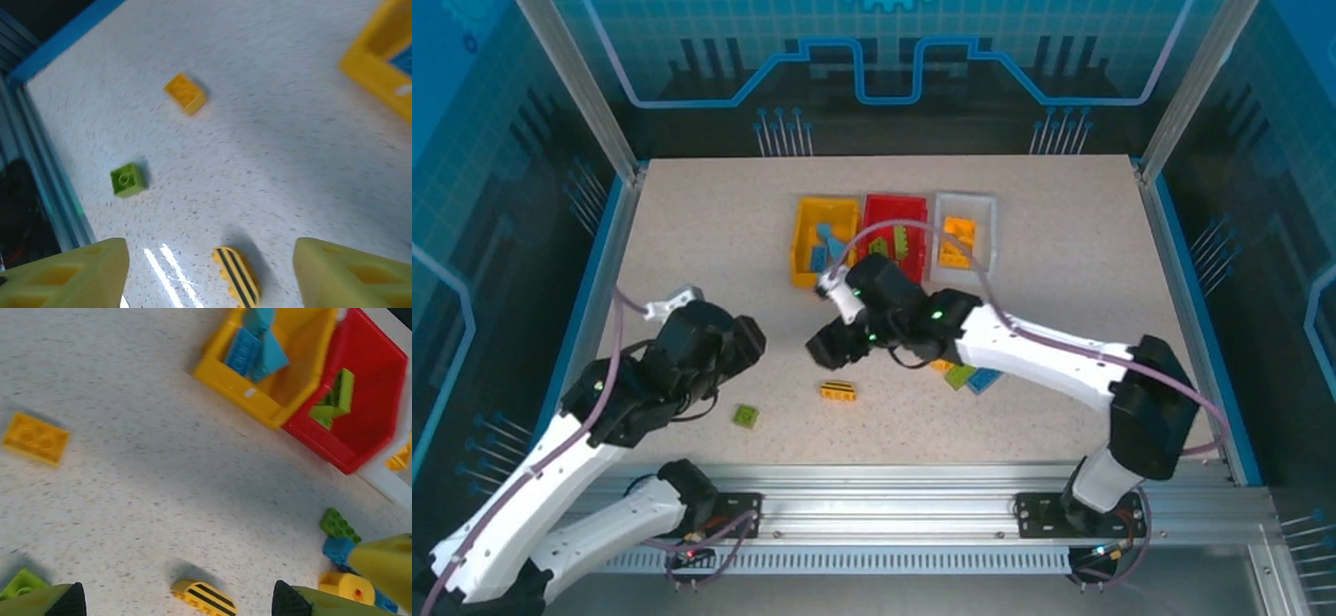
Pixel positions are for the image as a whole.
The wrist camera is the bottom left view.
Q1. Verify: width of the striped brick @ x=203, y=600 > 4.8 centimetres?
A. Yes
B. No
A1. B

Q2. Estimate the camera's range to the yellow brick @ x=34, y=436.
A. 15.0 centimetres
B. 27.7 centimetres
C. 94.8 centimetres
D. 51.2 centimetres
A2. B

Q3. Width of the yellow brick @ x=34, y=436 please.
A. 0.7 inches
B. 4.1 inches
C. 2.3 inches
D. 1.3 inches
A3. D

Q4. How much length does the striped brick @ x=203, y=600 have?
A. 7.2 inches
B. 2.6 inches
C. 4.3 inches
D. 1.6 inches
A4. B

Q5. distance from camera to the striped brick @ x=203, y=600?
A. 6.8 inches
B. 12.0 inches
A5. B

